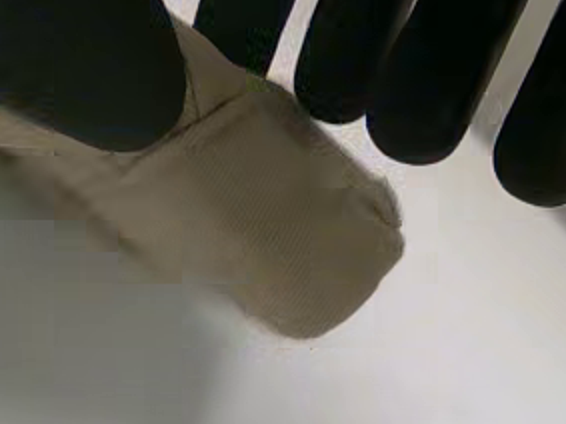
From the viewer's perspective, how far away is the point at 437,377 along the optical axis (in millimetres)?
399

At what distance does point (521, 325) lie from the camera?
19.48 inches

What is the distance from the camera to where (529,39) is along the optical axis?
69.5cm

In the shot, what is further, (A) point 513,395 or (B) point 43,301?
(A) point 513,395

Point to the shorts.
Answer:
(261, 219)

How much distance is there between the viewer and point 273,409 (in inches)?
12.71

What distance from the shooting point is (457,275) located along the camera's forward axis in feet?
1.617

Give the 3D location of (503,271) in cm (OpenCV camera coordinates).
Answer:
(15.1, 4.0, 53.8)

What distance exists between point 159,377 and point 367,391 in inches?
4.10

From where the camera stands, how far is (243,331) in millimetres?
344

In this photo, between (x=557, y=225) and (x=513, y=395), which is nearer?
(x=513, y=395)

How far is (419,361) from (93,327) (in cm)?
17.4

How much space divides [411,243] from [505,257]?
4.07 inches

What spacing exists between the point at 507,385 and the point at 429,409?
7.6cm

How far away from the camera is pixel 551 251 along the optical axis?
2.039ft

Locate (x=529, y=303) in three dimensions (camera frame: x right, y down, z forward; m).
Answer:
(0.164, 0.061, 0.523)

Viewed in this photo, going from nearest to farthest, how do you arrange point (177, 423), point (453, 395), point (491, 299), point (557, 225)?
point (177, 423) < point (453, 395) < point (491, 299) < point (557, 225)

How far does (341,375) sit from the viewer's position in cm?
35.9
